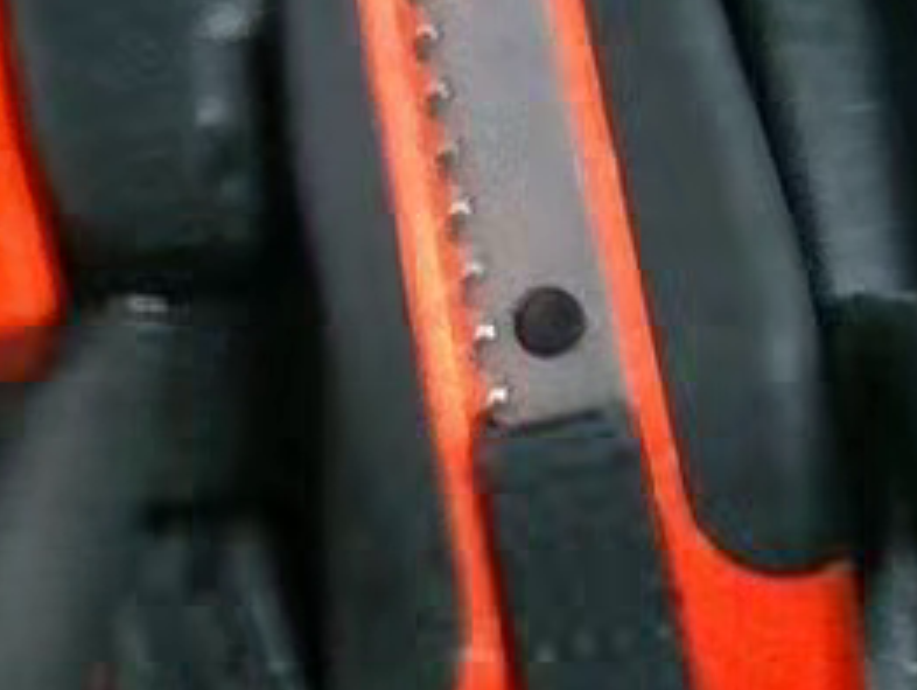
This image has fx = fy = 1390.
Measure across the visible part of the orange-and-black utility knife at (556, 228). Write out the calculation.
Actual span ≈ 3.5 cm
Opposite edges: (313, 251), (787, 208)
Span in the image = √((787 − 313)² + (251 − 208)²) = 476 px
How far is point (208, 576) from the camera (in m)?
0.098
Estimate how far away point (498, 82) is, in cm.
10.2
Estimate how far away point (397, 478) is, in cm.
9.8
